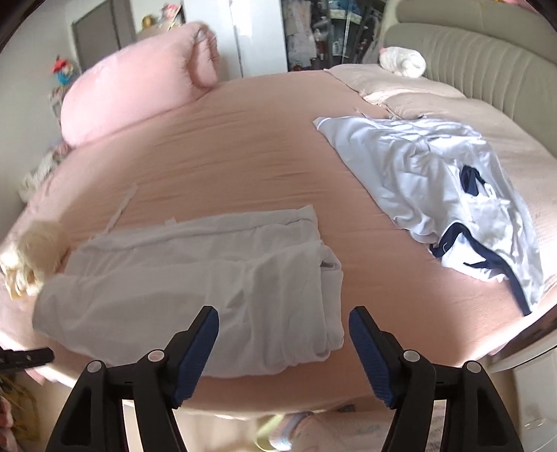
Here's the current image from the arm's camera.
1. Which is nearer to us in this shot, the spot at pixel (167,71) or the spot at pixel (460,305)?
Of the two, the spot at pixel (167,71) and the spot at pixel (460,305), the one nearest the camera is the spot at pixel (460,305).
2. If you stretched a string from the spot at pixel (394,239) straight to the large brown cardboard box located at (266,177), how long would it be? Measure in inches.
I don't see the large brown cardboard box anywhere in the frame.
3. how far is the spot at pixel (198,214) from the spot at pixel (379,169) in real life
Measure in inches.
The straight-line distance between the spot at pixel (379,169) and the spot at pixel (198,214) is 10.1 in.
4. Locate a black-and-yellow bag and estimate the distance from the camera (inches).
I'd need a view that shows the black-and-yellow bag, and this one doesn't.
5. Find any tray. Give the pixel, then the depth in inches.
I'd need a view that shows the tray, and this one doesn't.
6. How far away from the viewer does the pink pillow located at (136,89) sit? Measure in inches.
The distance between the lens and the pink pillow located at (136,89) is 26.0 in.
